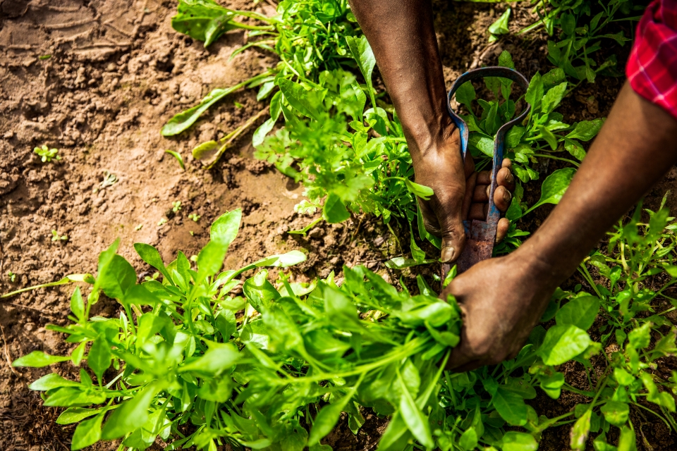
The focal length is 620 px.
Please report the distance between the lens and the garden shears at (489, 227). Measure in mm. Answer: 673 mm
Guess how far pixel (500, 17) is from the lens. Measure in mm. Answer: 804 mm
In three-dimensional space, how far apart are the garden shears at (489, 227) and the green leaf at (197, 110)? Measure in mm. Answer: 417 mm
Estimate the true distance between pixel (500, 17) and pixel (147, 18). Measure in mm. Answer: 485 mm
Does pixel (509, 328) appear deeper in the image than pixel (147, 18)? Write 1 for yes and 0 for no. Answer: 0
